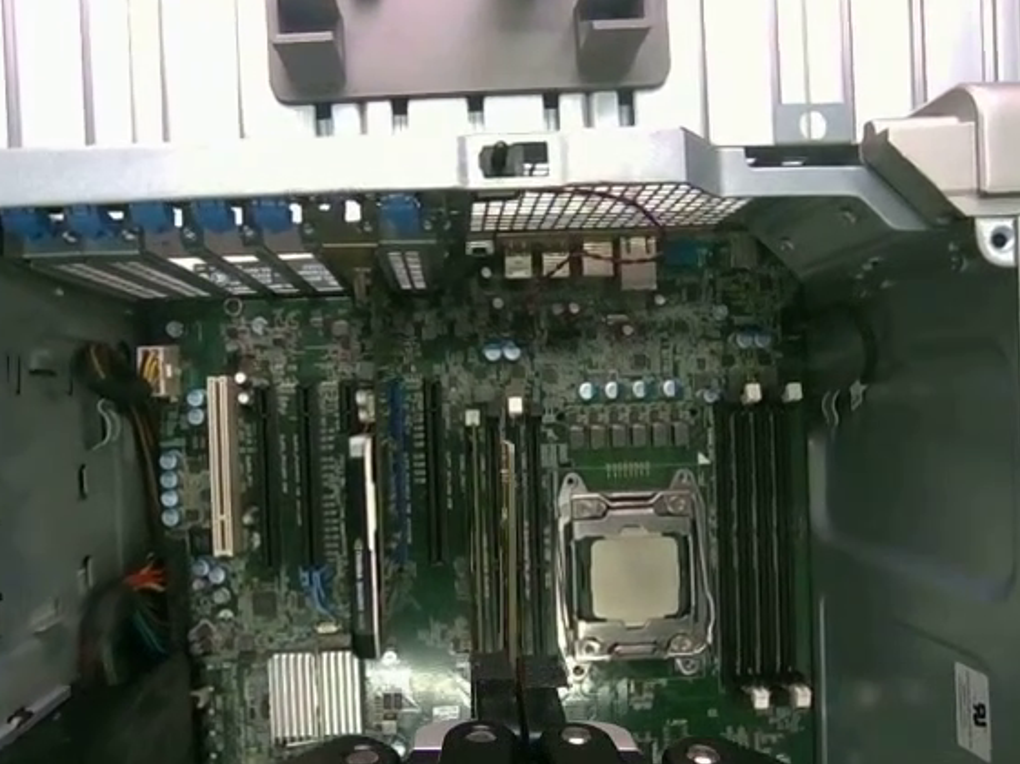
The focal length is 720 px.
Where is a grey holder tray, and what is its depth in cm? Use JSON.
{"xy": [359, 31], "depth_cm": 36.8}
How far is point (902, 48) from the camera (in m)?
0.38
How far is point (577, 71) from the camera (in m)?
0.37
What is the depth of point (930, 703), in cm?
27.4
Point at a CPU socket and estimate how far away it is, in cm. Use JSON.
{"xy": [635, 599], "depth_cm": 35.1}
